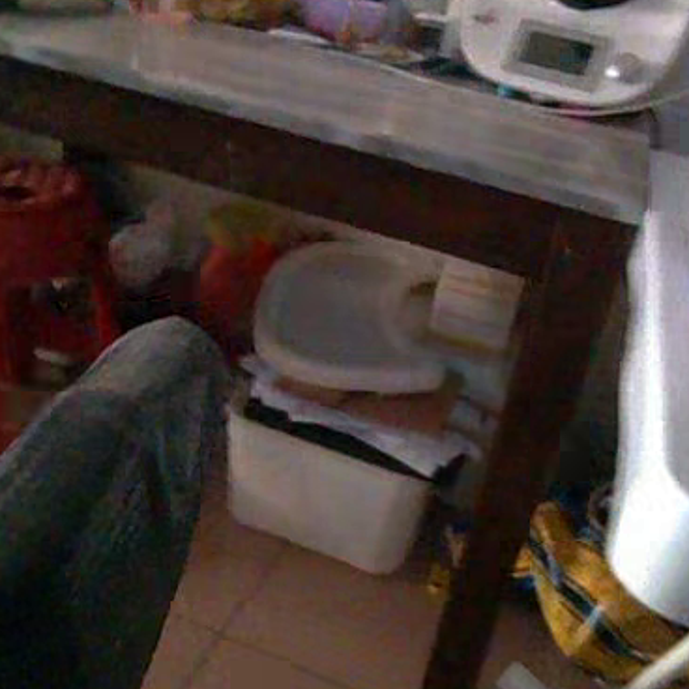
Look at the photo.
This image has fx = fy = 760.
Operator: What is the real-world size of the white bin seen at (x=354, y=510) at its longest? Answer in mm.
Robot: 289 mm
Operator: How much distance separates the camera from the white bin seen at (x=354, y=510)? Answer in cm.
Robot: 107.4 cm
